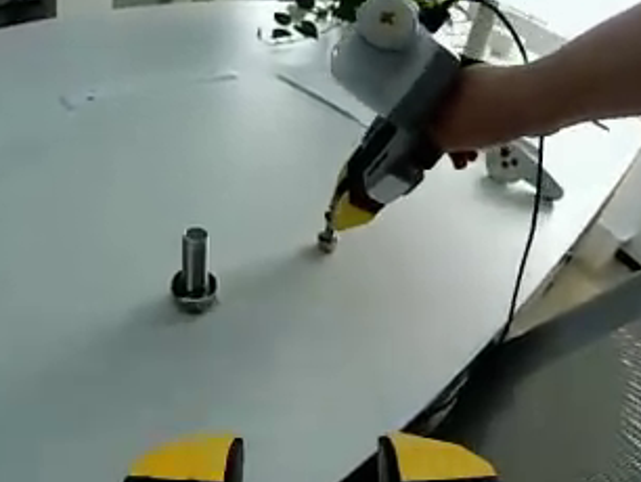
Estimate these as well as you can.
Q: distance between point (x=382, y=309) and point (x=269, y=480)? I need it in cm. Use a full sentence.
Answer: In the real scene, point (x=382, y=309) and point (x=269, y=480) are separated by 18.3 cm, point to point.
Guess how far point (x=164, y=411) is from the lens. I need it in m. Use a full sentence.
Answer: From the lens, point (x=164, y=411) is about 0.267 m away.
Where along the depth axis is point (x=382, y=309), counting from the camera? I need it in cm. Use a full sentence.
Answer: The z-distance from the camera to point (x=382, y=309) is 38.2 cm.
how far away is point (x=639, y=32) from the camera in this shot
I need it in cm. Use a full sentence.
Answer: From where the picture was taken, point (x=639, y=32) is about 19.5 cm away.
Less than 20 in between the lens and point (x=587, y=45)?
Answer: yes
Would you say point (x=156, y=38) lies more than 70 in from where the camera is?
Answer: no
